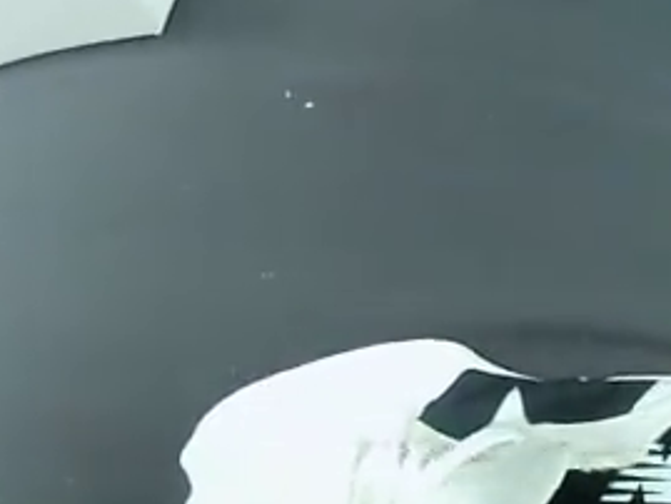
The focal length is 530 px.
Query: Quick one: depth of the spot at (649, 363)? Report lengths in cm. A rough figure will do. Just the number.
Result: 24
Query: Could you estimate how far the spot at (190, 412) is from the camera? Report lengths in cm. A rough figure will do. Just the number.
Result: 26
Query: I need the actual distance from the spot at (485, 163) to the spot at (649, 363), not the on-screen one. Report lengths in cm. A rough figure will do. Just the number.
Result: 14
Query: What's the camera's distance to the spot at (642, 230)? Report lengths in cm. A rough figure will do. Just the number.
Result: 26
Query: How far from the camera would you say the spot at (639, 143) is? Report lengths in cm. A rough figure will do. Just the number.
Result: 27
Query: Say the depth of the spot at (485, 163). Report lengths in cm. A rough figure will do. Just the number.
Result: 27
Query: Based on this photo, what's the distance between the spot at (190, 412) and the spot at (642, 230)? Report lengths in cm. A rough figure will do. Just the number.
Result: 27
